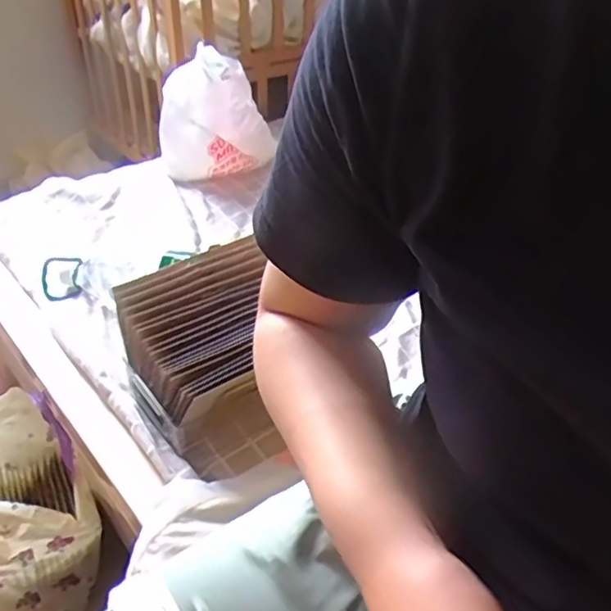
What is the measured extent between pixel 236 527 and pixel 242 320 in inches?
8.80

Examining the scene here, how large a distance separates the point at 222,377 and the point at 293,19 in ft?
3.45

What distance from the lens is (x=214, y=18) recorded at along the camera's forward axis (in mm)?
1242

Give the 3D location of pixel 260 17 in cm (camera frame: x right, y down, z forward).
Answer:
(-10.0, -63.1, 133.4)

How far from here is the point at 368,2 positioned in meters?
0.25

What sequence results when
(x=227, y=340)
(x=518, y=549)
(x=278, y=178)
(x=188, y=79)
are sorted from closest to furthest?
(x=518, y=549) → (x=278, y=178) → (x=227, y=340) → (x=188, y=79)

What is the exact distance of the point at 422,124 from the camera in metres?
0.25

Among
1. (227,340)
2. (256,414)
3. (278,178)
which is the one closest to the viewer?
(278,178)

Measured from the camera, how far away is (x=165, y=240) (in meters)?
1.11

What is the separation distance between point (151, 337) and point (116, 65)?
3.739ft

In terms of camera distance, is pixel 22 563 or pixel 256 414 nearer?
pixel 256 414

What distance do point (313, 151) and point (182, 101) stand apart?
0.79m

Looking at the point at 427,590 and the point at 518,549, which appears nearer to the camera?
the point at 427,590

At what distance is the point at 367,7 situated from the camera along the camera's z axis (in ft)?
0.82

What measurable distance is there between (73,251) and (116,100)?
80.1cm

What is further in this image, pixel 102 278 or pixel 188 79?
pixel 188 79

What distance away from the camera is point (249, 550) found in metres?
0.41

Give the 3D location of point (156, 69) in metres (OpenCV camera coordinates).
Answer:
(-0.330, -0.524, 1.349)

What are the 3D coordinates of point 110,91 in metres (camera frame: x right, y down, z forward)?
(-0.515, -0.565, 1.605)

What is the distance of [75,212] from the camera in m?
1.04

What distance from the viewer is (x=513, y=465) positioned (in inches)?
11.59

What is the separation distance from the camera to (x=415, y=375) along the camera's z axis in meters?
0.78

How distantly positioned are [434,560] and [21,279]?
81.4 centimetres
